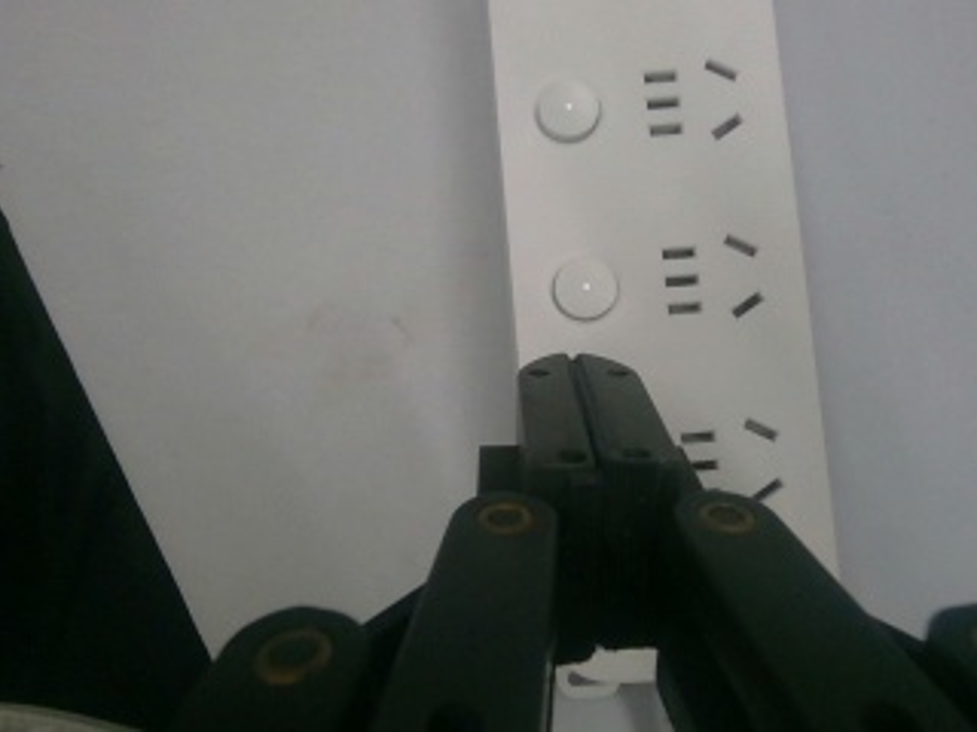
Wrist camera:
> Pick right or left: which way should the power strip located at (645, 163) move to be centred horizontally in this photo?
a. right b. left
b
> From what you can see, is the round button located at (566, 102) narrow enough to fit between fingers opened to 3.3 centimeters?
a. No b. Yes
b
